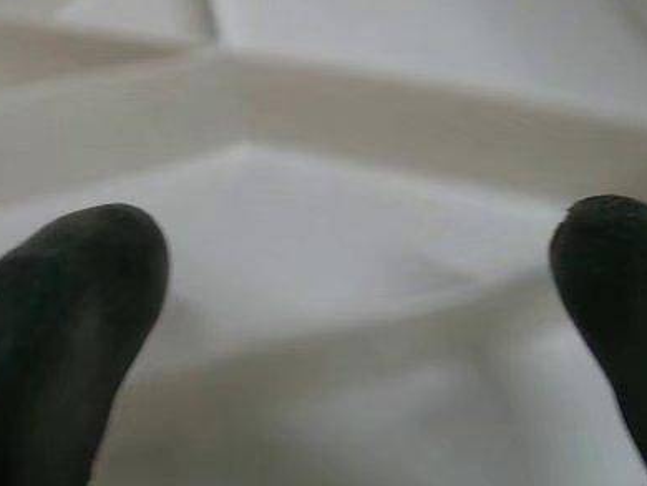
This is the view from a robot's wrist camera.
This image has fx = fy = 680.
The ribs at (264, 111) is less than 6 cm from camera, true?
no

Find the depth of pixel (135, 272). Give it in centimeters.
8.4 cm

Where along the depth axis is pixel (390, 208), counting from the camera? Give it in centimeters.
14.6 cm

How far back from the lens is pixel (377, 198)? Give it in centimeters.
14.8 cm

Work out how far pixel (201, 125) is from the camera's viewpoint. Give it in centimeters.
14.5 cm

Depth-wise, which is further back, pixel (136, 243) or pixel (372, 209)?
pixel (372, 209)

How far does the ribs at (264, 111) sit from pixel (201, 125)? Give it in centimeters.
1.4 cm

